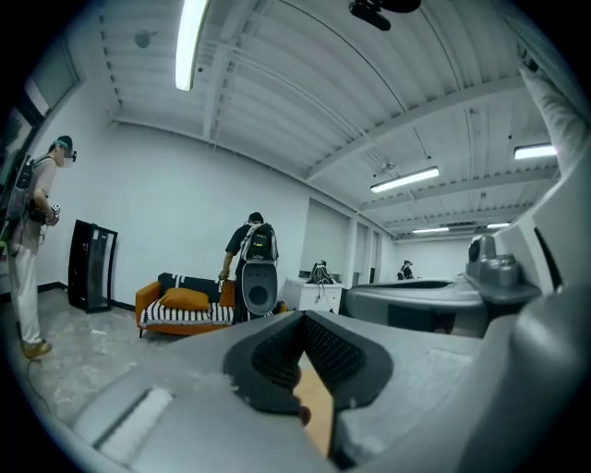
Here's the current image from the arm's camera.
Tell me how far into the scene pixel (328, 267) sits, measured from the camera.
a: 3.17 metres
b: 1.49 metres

a

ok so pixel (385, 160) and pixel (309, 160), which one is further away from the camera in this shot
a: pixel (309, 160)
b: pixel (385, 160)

a

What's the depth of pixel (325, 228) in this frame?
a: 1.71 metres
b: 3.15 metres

b

